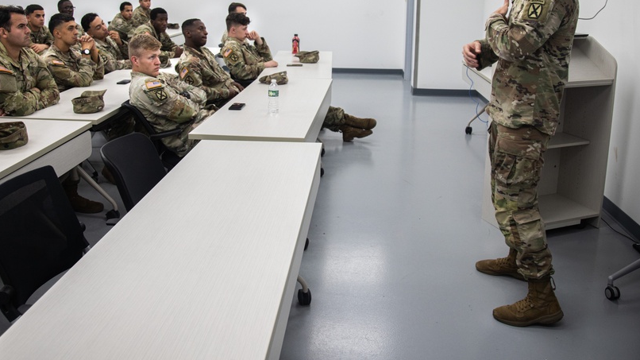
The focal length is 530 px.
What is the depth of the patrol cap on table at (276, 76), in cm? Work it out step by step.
Edge pixels: (259, 81), (287, 77)
Actual span ≈ 24.7 cm
Span in the image = sqrt((287 - 259)^2 + (81 - 77)^2) = 28 px
Depth = focal length * actual span / span in the image = 530 * 24.7 / 28 = 467.5 cm
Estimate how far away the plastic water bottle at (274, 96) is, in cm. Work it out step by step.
Edge pixels: (273, 78), (273, 114)
Actual span ≈ 23.6 cm
Span in the image = 114 - 78 = 36 px
Depth = focal length * actual span / span in the image = 530 * 23.6 / 36 = 347.4 cm
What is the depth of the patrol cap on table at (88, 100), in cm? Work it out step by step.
Edge pixels: (71, 101), (104, 101)
Actual span ≈ 21.6 cm
Span in the image = 104 - 71 = 33 px
Depth = focal length * actual span / span in the image = 530 * 21.6 / 33 = 346.9 cm
